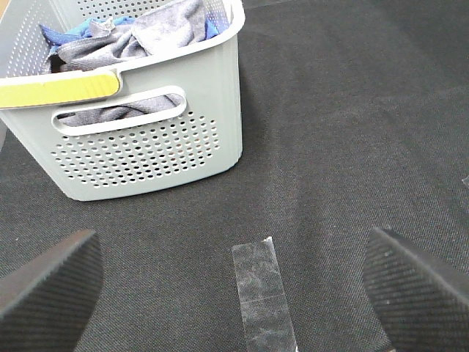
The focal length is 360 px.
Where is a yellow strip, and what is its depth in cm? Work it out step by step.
Position in the image: (75, 86)
Edge pixels: (57, 73), (60, 102)
Span in pixels = sqrt((60 - 57)^2 + (102 - 73)^2) = 29 px
Actual span: about 2.4 cm
Distance = focal length * actual span / span in pixels = 360 * 2.4 / 29 = 29.8 cm
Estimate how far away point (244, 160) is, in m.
0.47
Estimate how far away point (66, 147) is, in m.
0.36
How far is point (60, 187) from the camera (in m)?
0.42
